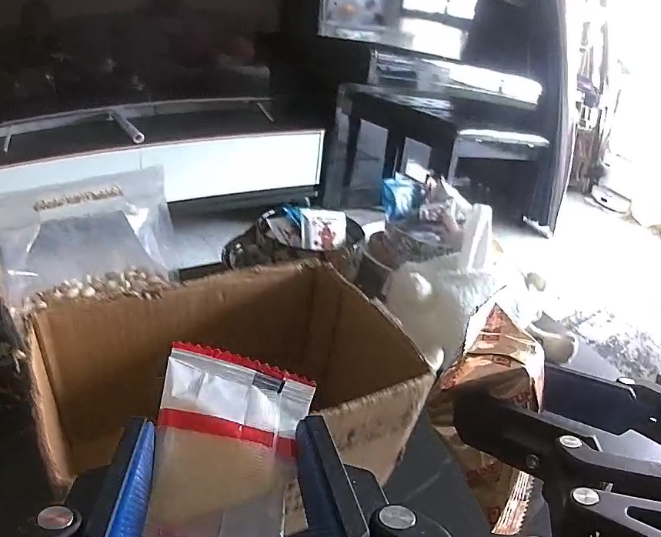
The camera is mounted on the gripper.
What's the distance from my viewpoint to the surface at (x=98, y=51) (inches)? 52.8
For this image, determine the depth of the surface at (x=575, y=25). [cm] 194.3
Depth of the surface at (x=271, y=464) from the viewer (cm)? 11.1
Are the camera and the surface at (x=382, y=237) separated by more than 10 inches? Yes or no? yes
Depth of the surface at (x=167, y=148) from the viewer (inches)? 53.3
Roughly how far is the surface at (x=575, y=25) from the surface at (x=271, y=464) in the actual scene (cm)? 259.2
